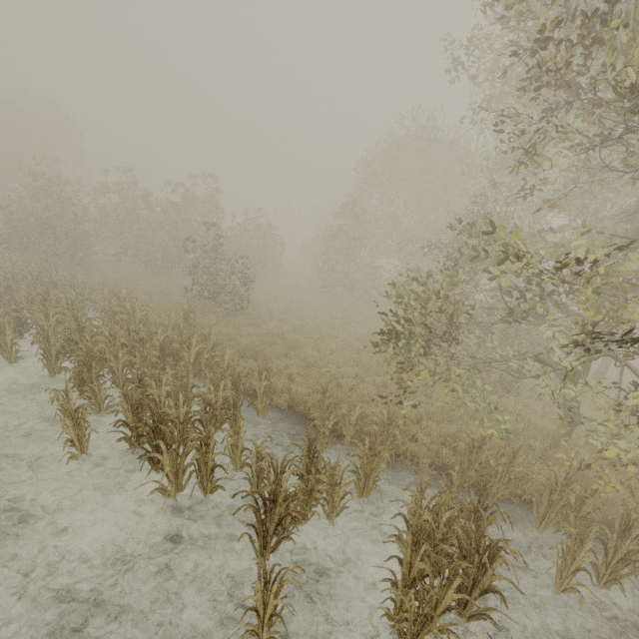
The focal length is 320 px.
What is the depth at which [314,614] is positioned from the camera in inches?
189

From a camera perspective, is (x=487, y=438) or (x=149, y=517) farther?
(x=487, y=438)

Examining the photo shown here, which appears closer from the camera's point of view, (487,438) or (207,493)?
(207,493)

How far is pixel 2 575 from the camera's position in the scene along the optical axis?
4816 mm

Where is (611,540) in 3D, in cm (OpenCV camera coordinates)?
(495, 374, 541)

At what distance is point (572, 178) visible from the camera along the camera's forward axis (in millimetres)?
8742

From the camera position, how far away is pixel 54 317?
11.1 metres

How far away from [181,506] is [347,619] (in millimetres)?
3574

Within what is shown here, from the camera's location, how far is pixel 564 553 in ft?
17.6

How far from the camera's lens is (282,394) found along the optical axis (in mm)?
9656

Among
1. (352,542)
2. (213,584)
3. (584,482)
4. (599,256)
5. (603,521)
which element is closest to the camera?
(599,256)

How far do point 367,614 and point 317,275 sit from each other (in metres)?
27.1

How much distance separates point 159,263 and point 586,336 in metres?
23.6

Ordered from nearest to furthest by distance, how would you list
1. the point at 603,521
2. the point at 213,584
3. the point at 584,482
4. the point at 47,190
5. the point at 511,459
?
the point at 213,584, the point at 511,459, the point at 603,521, the point at 584,482, the point at 47,190

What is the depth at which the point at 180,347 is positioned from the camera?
31.1 ft

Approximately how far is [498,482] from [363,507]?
3.00m

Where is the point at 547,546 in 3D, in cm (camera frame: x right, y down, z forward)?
(451, 449, 631)

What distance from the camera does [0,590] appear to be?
15.2 ft

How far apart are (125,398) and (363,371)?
7474mm

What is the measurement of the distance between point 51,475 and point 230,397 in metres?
3.82

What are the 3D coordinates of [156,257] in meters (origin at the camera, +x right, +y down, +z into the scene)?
(-11.89, -4.54, 23.27)

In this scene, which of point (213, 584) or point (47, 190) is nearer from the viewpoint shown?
point (213, 584)

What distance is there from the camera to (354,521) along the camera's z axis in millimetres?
6371
